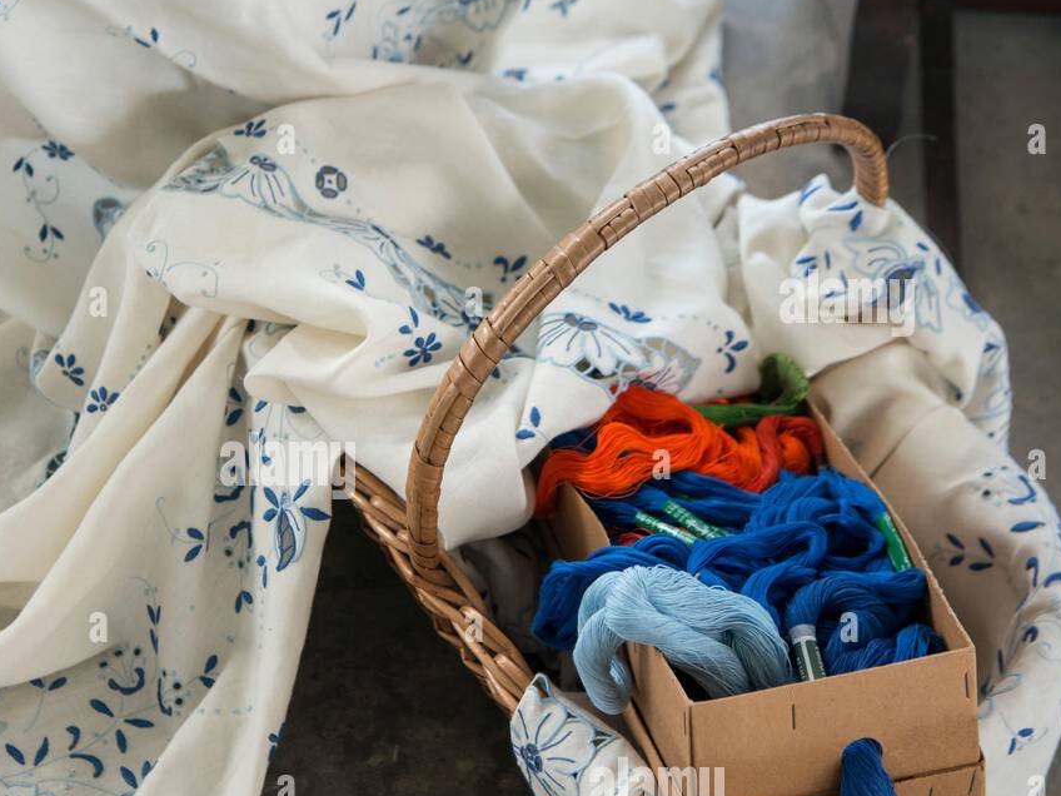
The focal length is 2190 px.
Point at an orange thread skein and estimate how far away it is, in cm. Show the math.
Position in the image: (680, 446)
Endpoints: (543, 466), (823, 439)
Size in pixels = sqrt((823 - 543)^2 + (466 - 439)^2) = 281 px
Actual size ≈ 16.1 cm
Depth = focal length * actual size / size in pixels = 2190 * 16.1 / 281 = 125.5 cm
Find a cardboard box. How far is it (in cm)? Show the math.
Position in the image: (807, 727)
Endpoints: (634, 685), (982, 774)
Size in pixels = sqrt((982 - 634)^2 + (774 - 685)^2) = 359 px
Actual size ≈ 18.0 cm
Depth = focal length * actual size / size in pixels = 2190 * 18.0 / 359 = 109.8 cm
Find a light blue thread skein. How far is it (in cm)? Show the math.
Position in the image: (677, 631)
Endpoints: (578, 625), (786, 647)
Size in pixels = sqrt((786 - 578)^2 + (647 - 625)^2) = 209 px
Actual size ≈ 10.6 cm
Depth = focal length * actual size / size in pixels = 2190 * 10.6 / 209 = 111.1 cm
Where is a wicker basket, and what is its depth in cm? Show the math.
Position in the image: (494, 343)
Endpoints: (402, 577), (807, 114)
Size in pixels = sqrt((807 - 402)^2 + (577 - 114)^2) = 615 px
Actual size ≈ 33.0 cm
Depth = focal length * actual size / size in pixels = 2190 * 33.0 / 615 = 117.5 cm
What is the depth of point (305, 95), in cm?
137.2
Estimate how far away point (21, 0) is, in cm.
133.5
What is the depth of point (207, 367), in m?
1.311
